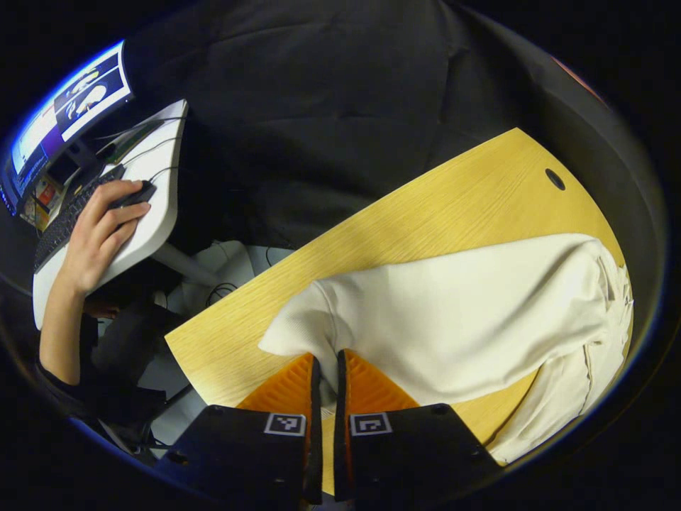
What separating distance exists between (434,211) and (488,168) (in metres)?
0.15

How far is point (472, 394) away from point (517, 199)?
0.28m

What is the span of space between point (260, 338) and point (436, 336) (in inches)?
5.62

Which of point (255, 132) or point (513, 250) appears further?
point (255, 132)

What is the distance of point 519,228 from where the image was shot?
0.21 meters

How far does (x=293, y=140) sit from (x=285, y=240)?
0.56 meters

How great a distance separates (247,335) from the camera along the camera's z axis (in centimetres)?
16.3

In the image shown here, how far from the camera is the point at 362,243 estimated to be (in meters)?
0.20

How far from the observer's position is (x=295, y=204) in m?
0.92

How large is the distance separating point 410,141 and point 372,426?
2.488 ft

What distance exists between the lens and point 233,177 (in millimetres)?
766

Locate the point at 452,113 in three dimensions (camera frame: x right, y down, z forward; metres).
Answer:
(0.325, -0.466, 0.475)

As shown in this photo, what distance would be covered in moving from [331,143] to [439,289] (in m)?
0.64

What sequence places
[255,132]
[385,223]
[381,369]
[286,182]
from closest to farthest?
[381,369], [385,223], [255,132], [286,182]

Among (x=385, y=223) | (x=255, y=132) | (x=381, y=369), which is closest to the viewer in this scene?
(x=381, y=369)

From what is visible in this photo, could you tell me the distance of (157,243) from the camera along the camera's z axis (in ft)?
0.68

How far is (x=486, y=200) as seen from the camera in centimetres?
22.7

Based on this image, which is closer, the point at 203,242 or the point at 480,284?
the point at 480,284

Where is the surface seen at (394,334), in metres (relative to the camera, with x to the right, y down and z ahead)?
(0.042, 0.069, 0.163)

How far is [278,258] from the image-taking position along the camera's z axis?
40.70 inches

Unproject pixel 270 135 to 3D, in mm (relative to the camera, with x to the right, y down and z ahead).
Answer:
(-212, -426, 590)

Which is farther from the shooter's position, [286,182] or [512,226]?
[286,182]

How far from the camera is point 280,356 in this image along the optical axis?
6.20 inches
